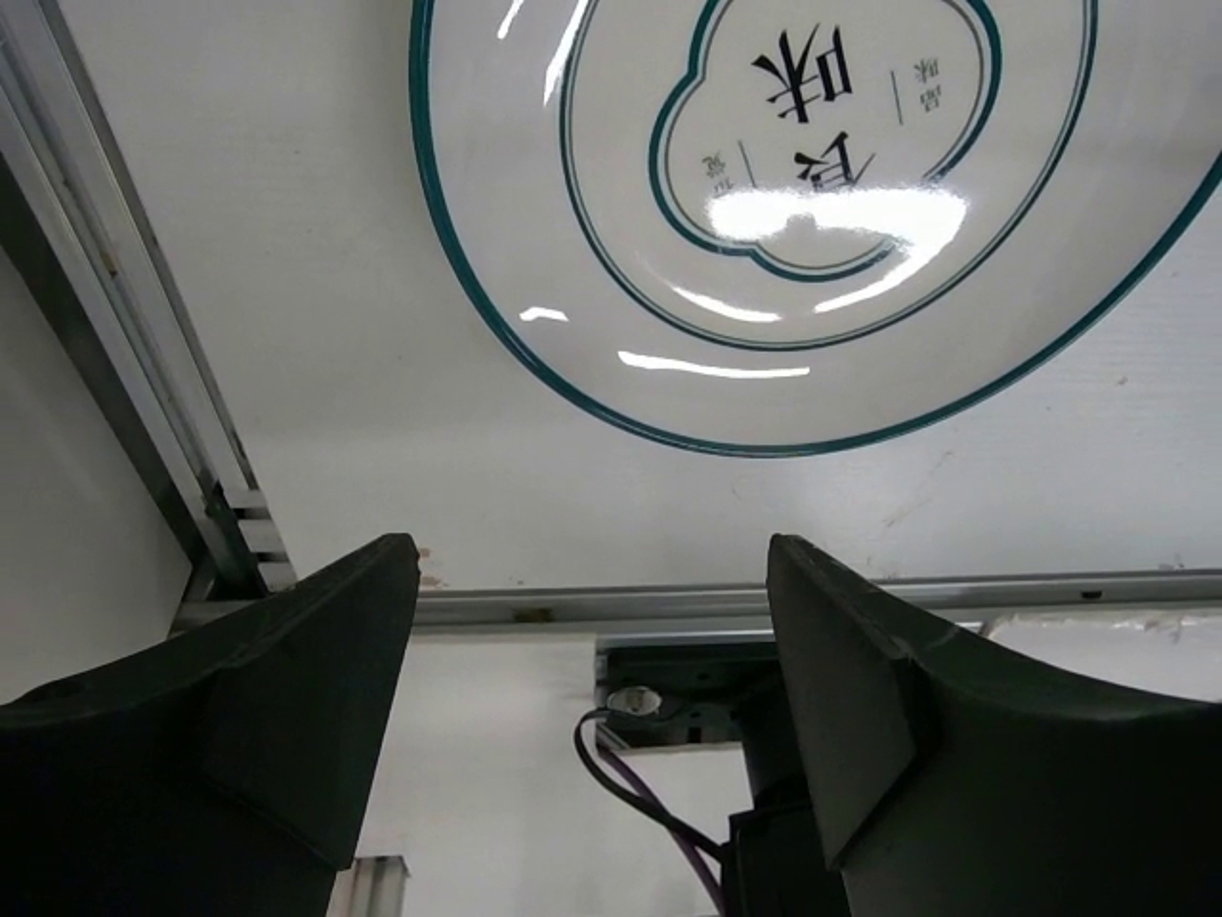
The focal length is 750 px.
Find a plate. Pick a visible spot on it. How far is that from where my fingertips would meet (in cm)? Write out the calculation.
Where the fingertips would meet: at (587, 551), depth ≈ 14.9 cm
Plate: at (766, 228), depth ≈ 20.7 cm
Forward = object depth - fingertip depth = 20.7 - 14.9 = 5.8 cm
Right of the fingertips ≈ 4.8 cm
Down from the fingertips ≈ -8.3 cm
Distance = √(forward² + right² + down²) = √(5.8² + 4.8² + (-8.3)²) = 11.2 cm
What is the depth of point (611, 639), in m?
0.371
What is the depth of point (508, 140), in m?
0.186
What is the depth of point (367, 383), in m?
0.255
